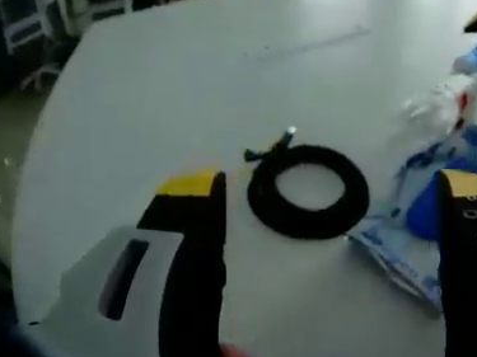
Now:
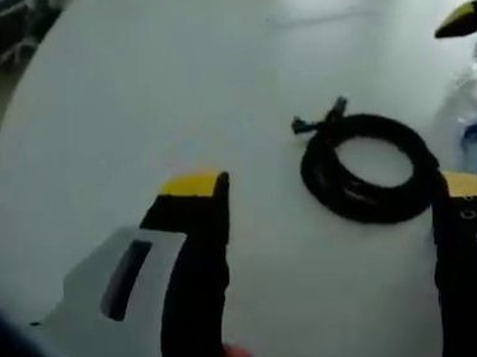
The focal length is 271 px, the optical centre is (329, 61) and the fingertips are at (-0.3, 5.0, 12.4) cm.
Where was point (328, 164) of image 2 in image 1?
[267, 190]
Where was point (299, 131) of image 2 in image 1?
[250, 159]
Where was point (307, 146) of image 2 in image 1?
[253, 174]
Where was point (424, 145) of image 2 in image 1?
[359, 173]
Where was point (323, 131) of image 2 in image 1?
[267, 160]
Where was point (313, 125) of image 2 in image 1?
[260, 155]
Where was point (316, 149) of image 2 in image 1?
[259, 176]
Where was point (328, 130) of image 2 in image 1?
[272, 159]
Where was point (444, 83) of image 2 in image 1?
[403, 109]
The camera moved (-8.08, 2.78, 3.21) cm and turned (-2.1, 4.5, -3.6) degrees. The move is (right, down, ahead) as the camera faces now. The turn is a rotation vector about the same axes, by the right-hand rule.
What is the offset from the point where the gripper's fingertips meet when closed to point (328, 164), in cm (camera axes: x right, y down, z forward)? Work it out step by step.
In image 1: (267, 190)
Lens distortion: too large to triangulate
Estimated depth ≈ 18.8 cm
Right of the camera ≈ -0.1 cm
Down from the camera ≈ 7.6 cm
From the fingertips = (right, down, depth) − fingertips = (-0.1, 7.6, 18.8) − (-0.3, 5.0, 12.4) = (0.2, 2.6, 6.4) cm
Would closing now pinch that exact spot? no
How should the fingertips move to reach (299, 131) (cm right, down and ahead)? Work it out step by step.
In image 1: (250, 159)
Lens distortion: too large to triangulate
Estimated depth ≈ 21.2 cm
Right of the camera ≈ -2.4 cm
Down from the camera ≈ 5.7 cm
From the fingertips = (right, down, depth) − fingertips = (-2.4, 5.7, 21.2) − (-0.3, 5.0, 12.4) = (-2.1, 0.7, 8.8) cm
Would closing now pinch that exact spot? no
